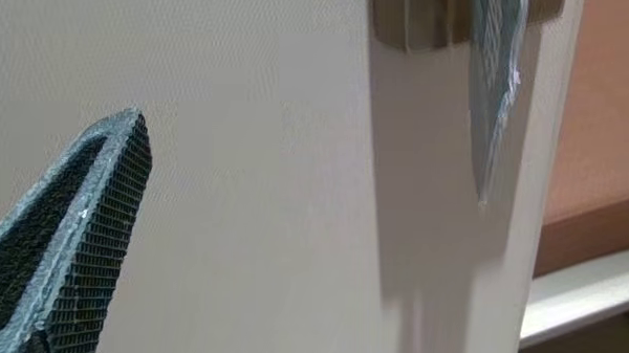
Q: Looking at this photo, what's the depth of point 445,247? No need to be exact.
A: about 36 centimetres
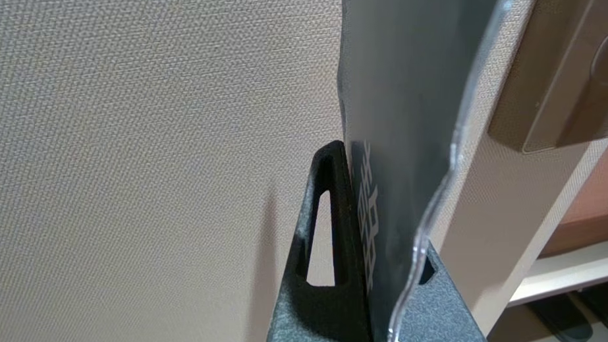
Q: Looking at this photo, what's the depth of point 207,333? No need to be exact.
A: about 25 centimetres
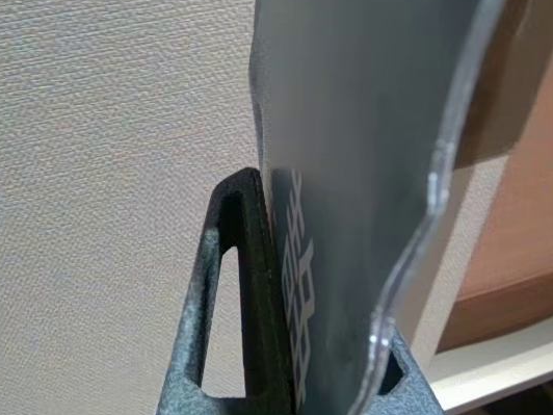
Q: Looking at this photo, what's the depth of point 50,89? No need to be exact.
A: about 16 centimetres
